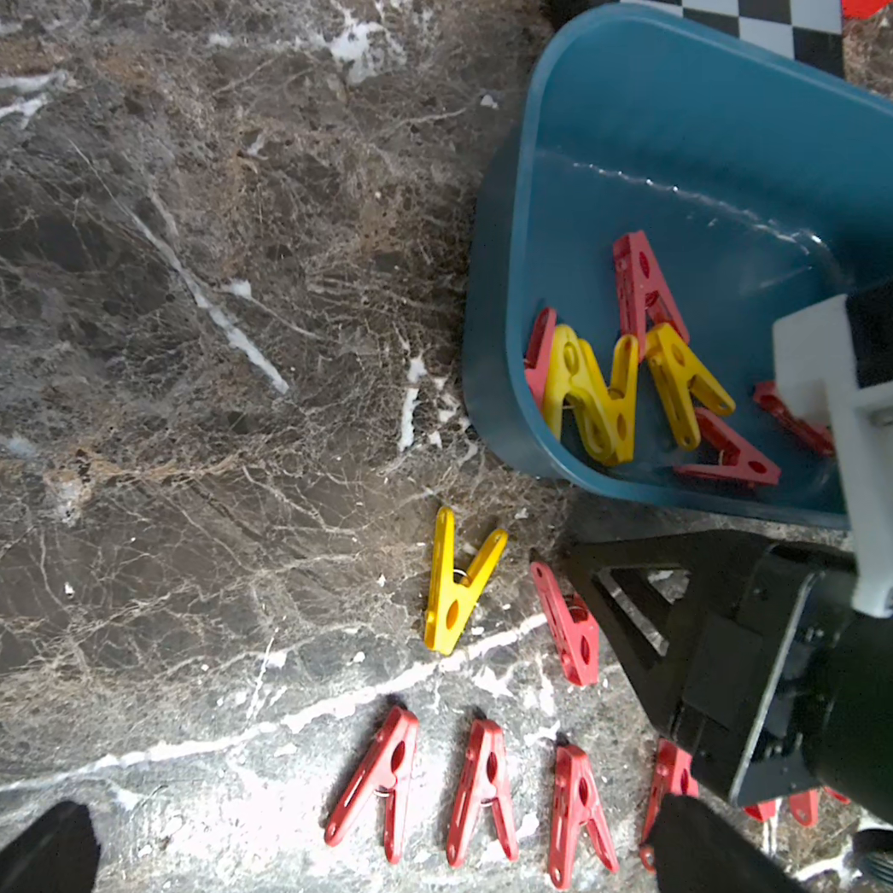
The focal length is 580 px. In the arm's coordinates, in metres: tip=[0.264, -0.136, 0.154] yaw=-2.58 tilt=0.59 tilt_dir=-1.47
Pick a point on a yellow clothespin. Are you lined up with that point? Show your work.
Yellow clothespin: at (452, 599)
Spot straight below the gripper: (266, 651)
Gap right in the picture ≈ 0.074 m
Gap up in the picture ≈ 0.017 m
Picture right, in the arm's axes = (cos(yaw), sin(yaw)) = (cos(-2.58), sin(-2.58)) = (-0.846, -0.533)
Picture up, in the arm's axes = (-sin(yaw), cos(yaw)) = (0.533, -0.846)
Move = gap right × picture right + gap up × picture up = 0.074 × (-0.846, -0.533) + 0.017 × (0.533, -0.846) = (-0.054, -0.054) m
New position = tip + move = (0.264, -0.136) + (-0.054, -0.054) = (0.210, -0.190) m
Distance to move = √((-0.054)² + (-0.054)²) = 0.076 m
Lined up (within 0.02 m)? 0.076 ≥ 0.02, so no
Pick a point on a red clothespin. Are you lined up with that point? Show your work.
Red clothespin: at (383, 773)
Spot straight below the gripper: (266, 651)
Gap right in the picture ≈ 0.045 m
Gap up in the picture ≈ -0.046 m
Picture right, in the arm's axes = (cos(yaw), sin(yaw)) = (cos(-2.58), sin(-2.58)) = (-0.846, -0.533)
Picture up, in the arm's axes = (-sin(yaw), cos(yaw)) = (0.533, -0.846)
Move = gap right × picture right + gap up × picture up = 0.045 × (-0.846, -0.533) + (-0.046) × (0.533, -0.846) = (-0.063, 0.015) m
New position = tip + move = (0.264, -0.136) + (-0.063, 0.015) = (0.201, -0.121) m
Distance to move = √((-0.063)² + 0.015²) = 0.065 m
Lined up (within 0.02 m)? 0.065 ≥ 0.02, so no
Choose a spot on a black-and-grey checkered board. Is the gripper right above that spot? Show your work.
Black-and-grey checkered board: at (793, 37)
Spot straight below the gripper: (266, 651)
Gap right in the picture ≈ 0.241 m
Gap up in the picture ≈ 0.262 m
Picture right, in the arm's axes = (cos(yaw), sin(yaw)) = (cos(-2.58), sin(-2.58)) = (-0.846, -0.533)
Picture up, in the arm's axes = (-sin(yaw), cos(yaw)) = (0.533, -0.846)
Move = gap right × picture right + gap up × picture up = 0.241 × (-0.846, -0.533) + 0.262 × (0.533, -0.846) = (-0.064, -0.350) m
New position = tip + move = (0.264, -0.136) + (-0.064, -0.350) = (0.200, -0.486) m
Distance to move = √((-0.064)² + (-0.350)²) = 0.356 m
Lined up (within 0.02 m)? 0.356 ≥ 0.02, so no
